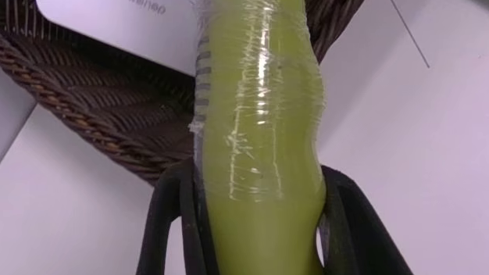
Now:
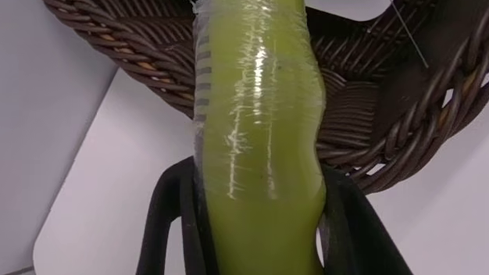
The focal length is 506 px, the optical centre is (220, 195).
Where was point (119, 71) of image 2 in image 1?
[36, 108]
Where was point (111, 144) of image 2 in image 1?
[24, 168]
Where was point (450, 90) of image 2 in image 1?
hidden
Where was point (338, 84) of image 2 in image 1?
hidden
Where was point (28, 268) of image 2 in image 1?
out of view
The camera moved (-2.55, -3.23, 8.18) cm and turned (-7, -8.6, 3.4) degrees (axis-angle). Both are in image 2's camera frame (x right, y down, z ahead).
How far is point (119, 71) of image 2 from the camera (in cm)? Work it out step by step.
Match in image 1: (36, 108)
Lens distortion: small
Corrected for the turn = (36, 108) rotated by (7, 8.6, -3.4) degrees = (108, 57)
Disparity in y = 57 − 71 = -14 px
Pixels from centre = 57 − 195 = -138 px
Depth = (focal length × move down − pixels from centre × move ahead) ÷ disparity = (506 × (-3.23) − (-138) × 8.18) ÷ (-14) = (-1634.38 − (-1128.84)) ÷ (-14) = -505.54 ÷ (-14) = 36.1 cm
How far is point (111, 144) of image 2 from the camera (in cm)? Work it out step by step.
Match in image 1: (24, 168)
Lens distortion: small
Corrected for the turn = (24, 168) rotated by (7, 8.6, -3.4) degrees = (102, 117)
Disparity in y = 117 − 144 = -27 px
Pixels from centre = 117 − 195 = -78 px
Depth = (focal length × move down − pixels from centre × move ahead) ÷ disparity = (506 × (-3.23) − (-78) × 8.18) ÷ (-27) = (-1634.38 − (-638.04)) ÷ (-27) = -996.34 ÷ (-27) = 36.9 cm
